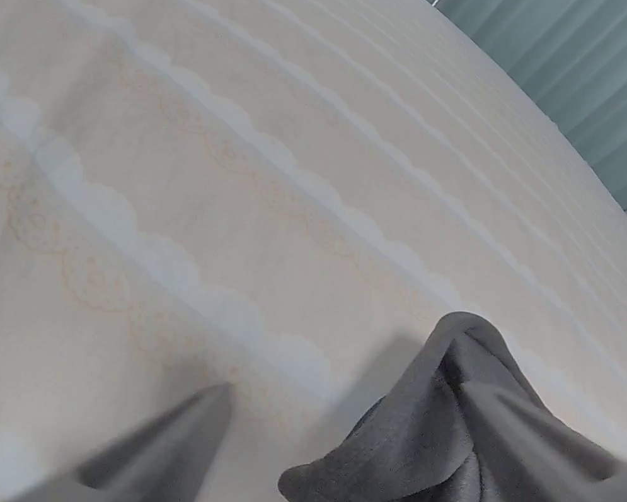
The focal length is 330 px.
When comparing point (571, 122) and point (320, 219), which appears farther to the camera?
point (571, 122)

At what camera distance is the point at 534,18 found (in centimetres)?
88.4

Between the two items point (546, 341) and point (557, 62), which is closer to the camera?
point (546, 341)

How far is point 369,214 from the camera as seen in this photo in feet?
0.535

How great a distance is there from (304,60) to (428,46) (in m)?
0.342

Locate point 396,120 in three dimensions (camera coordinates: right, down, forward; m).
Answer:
(0.063, -0.100, 0.232)

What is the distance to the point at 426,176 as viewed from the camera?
0.210m

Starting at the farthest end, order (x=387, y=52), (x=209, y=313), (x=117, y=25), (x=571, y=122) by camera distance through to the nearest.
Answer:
(x=571, y=122) → (x=387, y=52) → (x=117, y=25) → (x=209, y=313)

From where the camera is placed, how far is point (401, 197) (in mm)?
183

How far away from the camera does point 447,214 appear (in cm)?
20.0

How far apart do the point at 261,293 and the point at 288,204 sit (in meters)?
0.044

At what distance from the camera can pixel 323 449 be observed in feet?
0.325

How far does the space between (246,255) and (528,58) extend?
143.8cm

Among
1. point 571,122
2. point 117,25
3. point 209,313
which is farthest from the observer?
point 571,122

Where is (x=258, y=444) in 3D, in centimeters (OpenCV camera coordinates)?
(-1.7, 5.8, 9.1)

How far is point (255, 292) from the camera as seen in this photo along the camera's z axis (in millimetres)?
115

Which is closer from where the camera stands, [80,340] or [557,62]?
[80,340]

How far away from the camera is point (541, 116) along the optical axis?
0.765 meters

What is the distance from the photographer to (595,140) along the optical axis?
1.035 m

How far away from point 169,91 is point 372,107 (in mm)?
143

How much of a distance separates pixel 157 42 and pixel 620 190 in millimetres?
1780

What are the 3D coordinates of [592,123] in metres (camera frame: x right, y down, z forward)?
(1.152, -0.522, 1.003)

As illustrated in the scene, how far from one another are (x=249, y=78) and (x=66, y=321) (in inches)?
6.00
